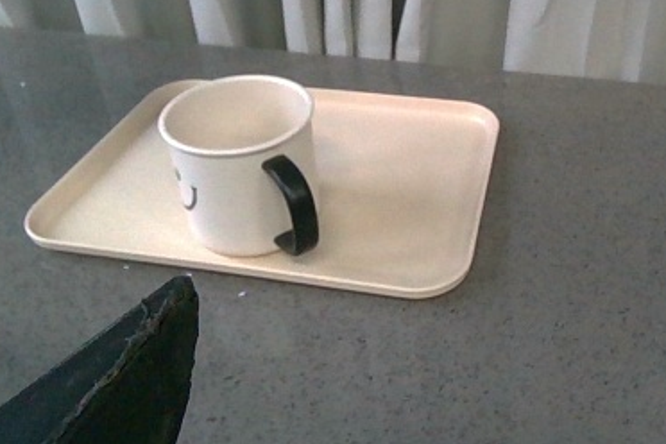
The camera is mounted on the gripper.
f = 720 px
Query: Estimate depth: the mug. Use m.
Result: 0.472
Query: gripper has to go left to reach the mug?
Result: yes
